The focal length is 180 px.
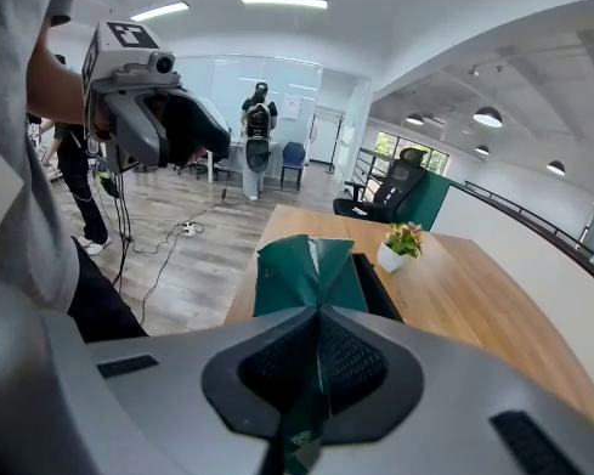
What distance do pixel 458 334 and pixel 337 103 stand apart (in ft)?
16.939

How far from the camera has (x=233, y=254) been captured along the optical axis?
1622mm

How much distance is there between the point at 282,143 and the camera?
337.7 centimetres

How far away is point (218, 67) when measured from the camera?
2662mm

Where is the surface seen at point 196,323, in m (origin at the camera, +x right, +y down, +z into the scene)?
(-0.612, 0.524, 1.023)

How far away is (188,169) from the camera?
3414 millimetres

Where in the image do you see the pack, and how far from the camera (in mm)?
[306,272], 130 mm

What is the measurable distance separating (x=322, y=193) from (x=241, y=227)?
1962 mm

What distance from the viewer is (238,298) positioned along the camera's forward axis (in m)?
0.344

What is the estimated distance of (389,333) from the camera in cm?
7.3

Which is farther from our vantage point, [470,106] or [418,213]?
[470,106]

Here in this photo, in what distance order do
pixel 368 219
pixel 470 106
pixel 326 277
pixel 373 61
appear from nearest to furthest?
pixel 326 277 < pixel 368 219 < pixel 373 61 < pixel 470 106

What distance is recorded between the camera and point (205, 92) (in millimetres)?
2925

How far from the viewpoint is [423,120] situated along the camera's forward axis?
3.830m

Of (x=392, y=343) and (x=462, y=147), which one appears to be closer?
(x=392, y=343)

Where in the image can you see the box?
[378,286]

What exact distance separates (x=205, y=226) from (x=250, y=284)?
1771 millimetres

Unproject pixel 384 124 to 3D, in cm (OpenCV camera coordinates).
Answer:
(238.0, -312.9, 413.8)

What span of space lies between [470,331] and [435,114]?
234.65 inches
